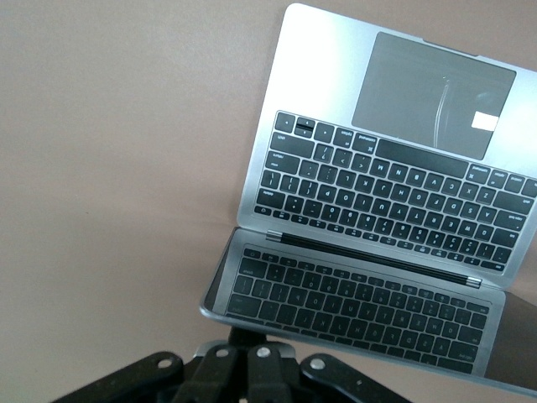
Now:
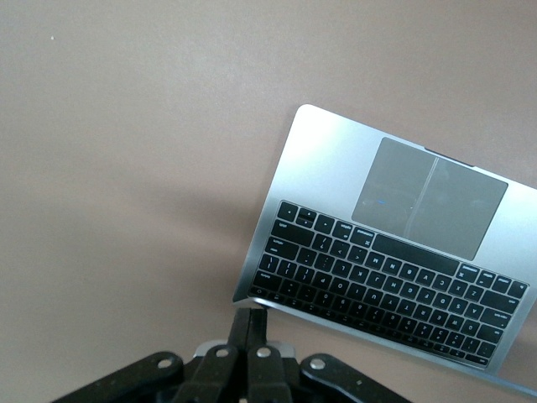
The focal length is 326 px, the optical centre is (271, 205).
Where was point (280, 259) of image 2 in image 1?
[282, 174]
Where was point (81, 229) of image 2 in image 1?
[78, 161]
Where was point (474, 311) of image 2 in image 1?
[487, 214]
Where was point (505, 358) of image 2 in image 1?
[522, 263]
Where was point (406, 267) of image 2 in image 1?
[413, 172]
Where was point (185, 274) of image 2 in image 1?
[186, 199]
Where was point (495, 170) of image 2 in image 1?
[501, 60]
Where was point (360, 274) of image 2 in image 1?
[365, 183]
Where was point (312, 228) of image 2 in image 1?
[312, 138]
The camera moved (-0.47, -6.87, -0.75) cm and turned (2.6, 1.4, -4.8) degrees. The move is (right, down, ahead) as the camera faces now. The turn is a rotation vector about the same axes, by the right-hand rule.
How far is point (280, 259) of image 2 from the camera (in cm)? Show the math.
Match in image 1: (282, 174)
Lens distortion: small
Without the rotation = (282, 174) rotated by (-2.6, -1.4, 4.8) degrees = (276, 190)
Parallax in y = 190 − 259 = -69 px
Pixels from centre = 190 − 205 = -15 px
Depth = (focal length × move down − pixels from centre × move ahead) / parallax = (326 × (-6.87) − (-15) × (-0.75)) / (-69) = (-2239.62 − 11.25) / (-69) = -2250.87 / (-69) = 32.6 cm
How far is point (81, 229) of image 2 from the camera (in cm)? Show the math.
Match in image 1: (78, 161)
Lens distortion: small
Without the rotation = (78, 161) rotated by (-2.6, -1.4, 4.8) degrees = (72, 159)
Parallax in y = 159 − 229 = -70 px
Pixels from centre = 159 − 205 = -46 px
Depth = (focal length × move down − pixels from centre × move ahead) / parallax = (326 × (-6.87) − (-46) × (-0.75)) / (-70) = (-2239.62 − 34.5) / (-70) = -2274.12 / (-70) = 32.5 cm
